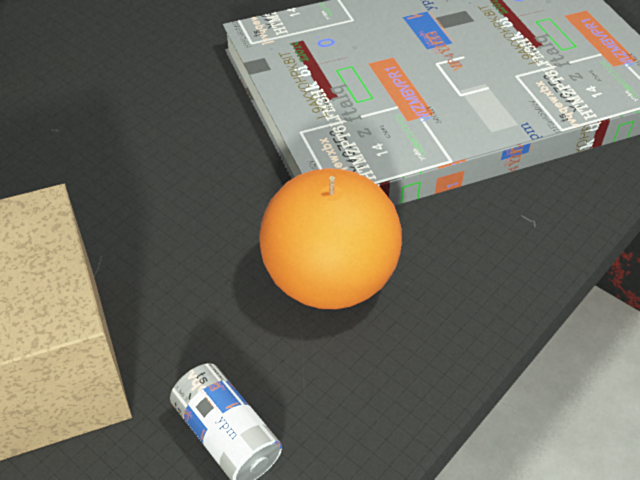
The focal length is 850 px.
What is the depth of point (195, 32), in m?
0.586
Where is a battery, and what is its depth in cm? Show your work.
Location: (225, 423)
Opposite edges: (184, 376), (264, 472)
Span in pixels = √((264 − 184)² + (472 − 376)²) = 125 px
Actual span ≈ 5.5 cm
Distance from the camera = focal length × actual span / span in pixels = 850 × 5.5 / 125 = 37.4 cm
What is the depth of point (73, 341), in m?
0.339
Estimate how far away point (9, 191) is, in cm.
48.7
